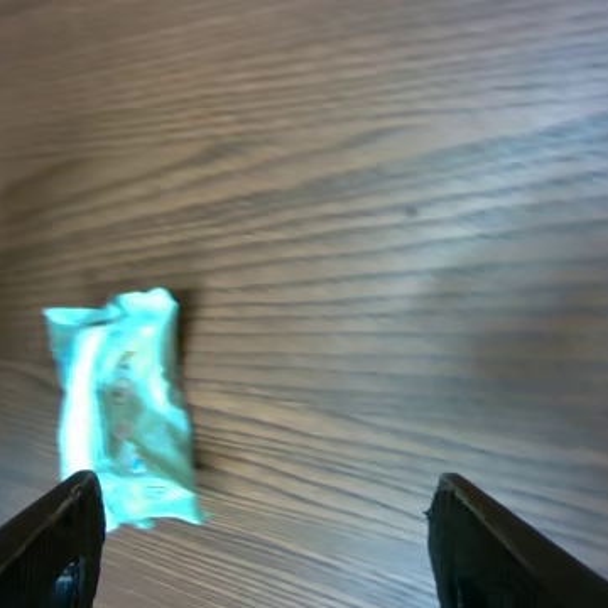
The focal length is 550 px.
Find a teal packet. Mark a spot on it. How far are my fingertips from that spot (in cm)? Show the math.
Where the fingertips would meet: at (262, 502), depth ≈ 9.5 cm
Teal packet: at (124, 423), depth ≈ 27.0 cm
Forward = object depth - fingertip depth = 27.0 - 9.5 = 17.5 cm
Right of the fingertips ≈ -6.9 cm
Down from the fingertips ≈ 2.5 cm
Distance = √(forward² + right² + down²) = √(17.5² + (-6.9)² + 2.5²) = 19.0 cm
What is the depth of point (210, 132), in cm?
25.6
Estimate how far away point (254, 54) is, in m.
0.240
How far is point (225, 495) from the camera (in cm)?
27.6
